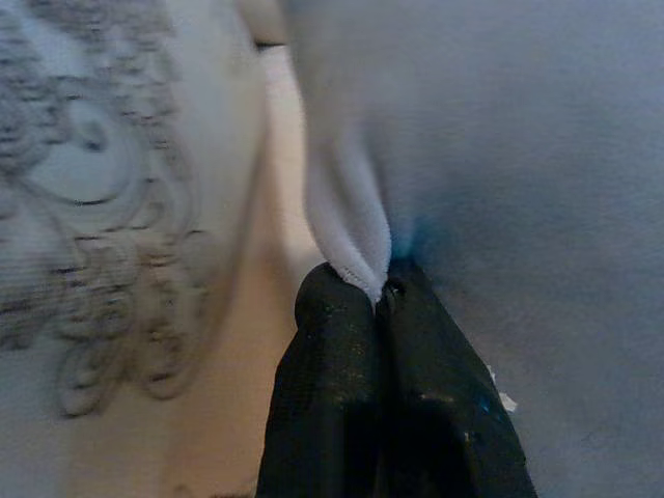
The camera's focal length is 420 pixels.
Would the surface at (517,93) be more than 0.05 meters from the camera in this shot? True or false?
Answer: True.
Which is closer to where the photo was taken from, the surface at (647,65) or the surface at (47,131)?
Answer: surface at (647,65)
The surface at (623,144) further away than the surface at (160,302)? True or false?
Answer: False.
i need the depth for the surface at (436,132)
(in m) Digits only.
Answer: 0.086
